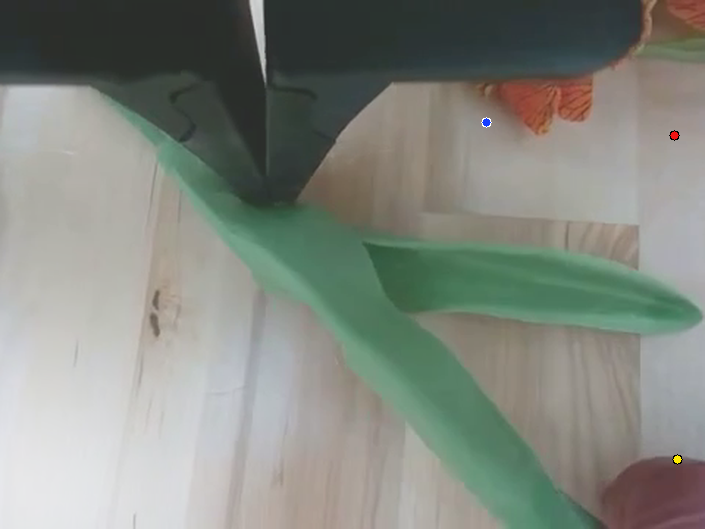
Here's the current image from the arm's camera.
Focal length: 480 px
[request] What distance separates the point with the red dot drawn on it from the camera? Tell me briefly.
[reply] The depth is 101 mm.
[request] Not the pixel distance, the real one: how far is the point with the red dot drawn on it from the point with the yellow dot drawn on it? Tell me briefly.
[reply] Approximately 63 mm.
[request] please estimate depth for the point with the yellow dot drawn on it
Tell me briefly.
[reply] The point with the yellow dot drawn on it sits about 85 mm away.
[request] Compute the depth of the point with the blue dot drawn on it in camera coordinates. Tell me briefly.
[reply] Maybe 105 mm.
